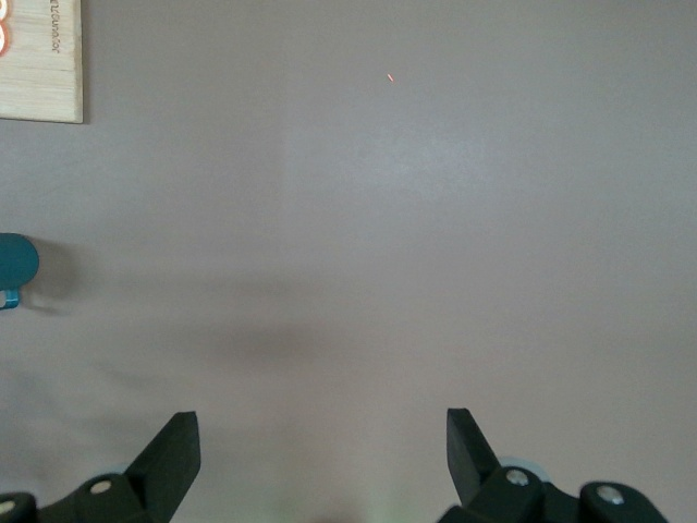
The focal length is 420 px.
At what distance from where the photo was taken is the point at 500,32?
573 mm

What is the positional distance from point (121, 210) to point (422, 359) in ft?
1.582

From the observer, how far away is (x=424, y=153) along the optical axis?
0.591m

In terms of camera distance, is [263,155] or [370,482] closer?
[263,155]

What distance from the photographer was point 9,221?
0.583 meters

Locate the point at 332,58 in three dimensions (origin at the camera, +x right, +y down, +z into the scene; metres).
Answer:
(-0.025, -0.279, 0.570)

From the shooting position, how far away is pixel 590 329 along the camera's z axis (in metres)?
0.635

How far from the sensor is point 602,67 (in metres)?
0.584

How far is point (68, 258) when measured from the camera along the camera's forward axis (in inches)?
23.37

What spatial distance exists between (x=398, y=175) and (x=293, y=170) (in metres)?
0.147

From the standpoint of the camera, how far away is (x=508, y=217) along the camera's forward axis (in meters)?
0.608

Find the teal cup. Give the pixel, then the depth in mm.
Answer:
(15, 266), 549 mm

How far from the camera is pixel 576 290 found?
626mm

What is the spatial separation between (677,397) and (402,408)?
1.425 feet

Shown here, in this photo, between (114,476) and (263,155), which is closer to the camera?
(114,476)

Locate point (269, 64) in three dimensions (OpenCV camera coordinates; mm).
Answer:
(-111, -269, 568)

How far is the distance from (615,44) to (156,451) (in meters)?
0.721
